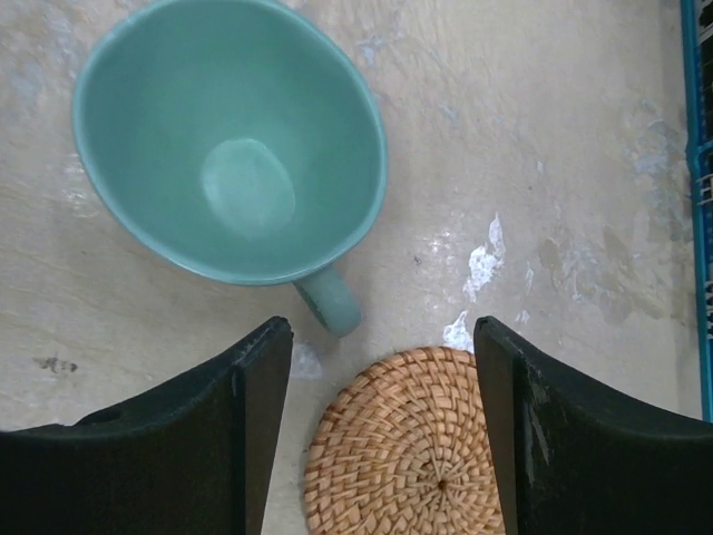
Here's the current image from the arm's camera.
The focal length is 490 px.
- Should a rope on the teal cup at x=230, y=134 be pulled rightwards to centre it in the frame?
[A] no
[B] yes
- [B] yes
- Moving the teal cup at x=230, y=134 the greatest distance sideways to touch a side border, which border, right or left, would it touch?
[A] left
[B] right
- [B] right
